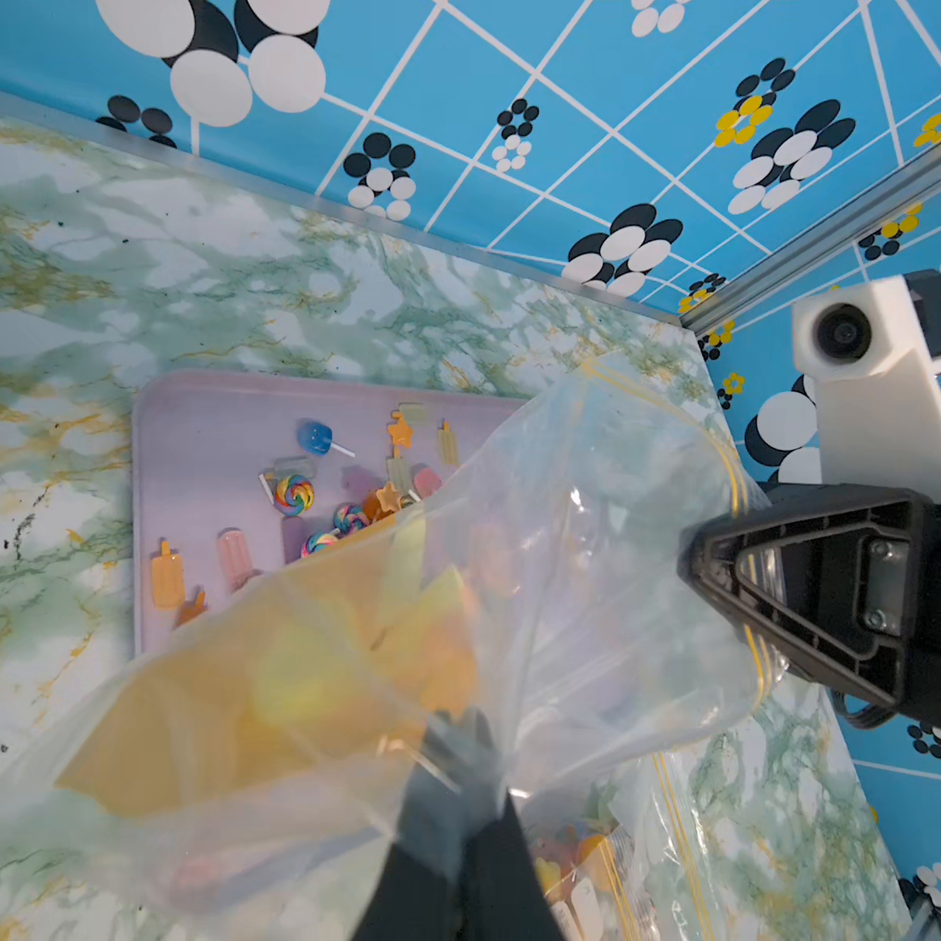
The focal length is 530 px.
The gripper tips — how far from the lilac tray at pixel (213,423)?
approximately 0.294 m
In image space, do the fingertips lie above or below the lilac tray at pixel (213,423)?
below
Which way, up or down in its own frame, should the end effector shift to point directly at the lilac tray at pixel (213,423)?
down
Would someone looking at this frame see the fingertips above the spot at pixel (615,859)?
yes
